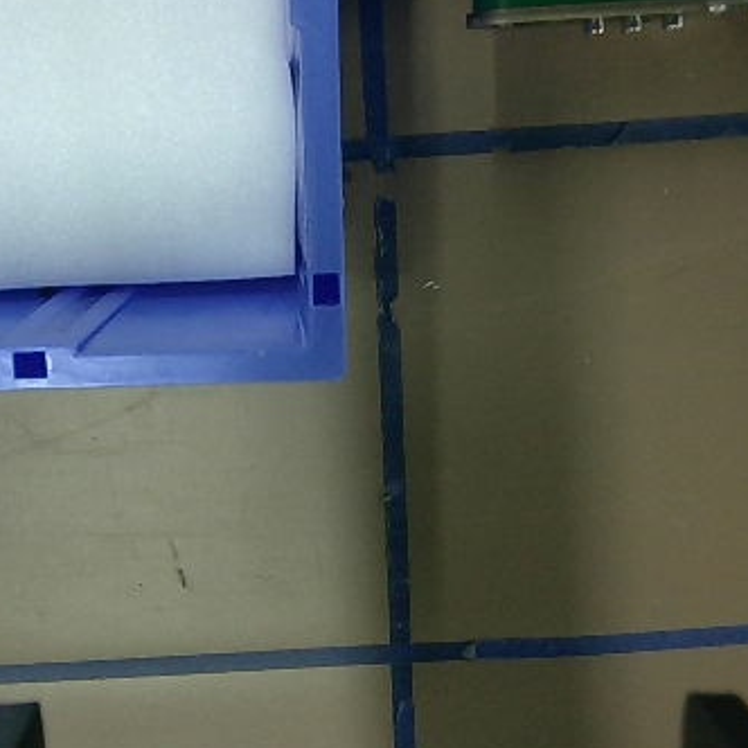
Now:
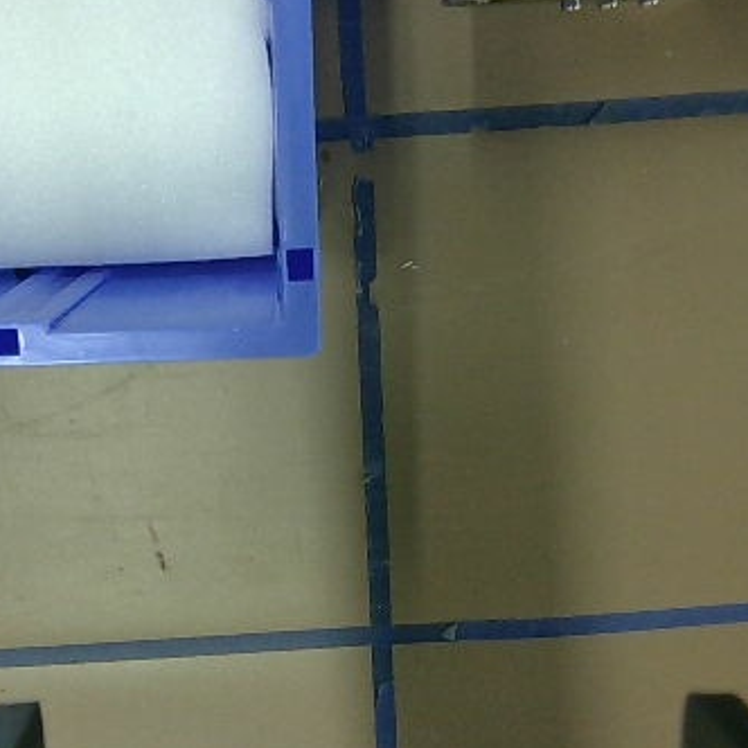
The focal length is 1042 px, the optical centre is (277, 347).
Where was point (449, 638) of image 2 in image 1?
[468, 657]
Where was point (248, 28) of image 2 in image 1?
[272, 49]
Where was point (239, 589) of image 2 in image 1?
[259, 606]
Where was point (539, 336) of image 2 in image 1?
[560, 356]
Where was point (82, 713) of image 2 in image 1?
[101, 729]
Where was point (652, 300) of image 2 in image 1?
[673, 321]
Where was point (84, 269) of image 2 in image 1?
[107, 288]
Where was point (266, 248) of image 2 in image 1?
[288, 269]
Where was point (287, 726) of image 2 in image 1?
[306, 743]
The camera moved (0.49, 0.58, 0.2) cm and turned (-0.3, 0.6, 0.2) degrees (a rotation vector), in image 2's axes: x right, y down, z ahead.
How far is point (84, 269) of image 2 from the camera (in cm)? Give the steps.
In image 1: (107, 288)
Lens distortion: small
Without the rotation = (107, 288) rotated by (0.3, -0.6, -0.2) degrees = (96, 283)
Disparity in y = 283 - 269 = 14 px
Pixels from centre = 283 - 347 = -64 px
Depth = (focal length * move down - pixels from centre * move ahead) / disparity = (1042 * 0.58 - (-64) * 0.2) / 14 = (604.36 - (-12.8)) / 14 = 617.16 / 14 = 44.1 cm
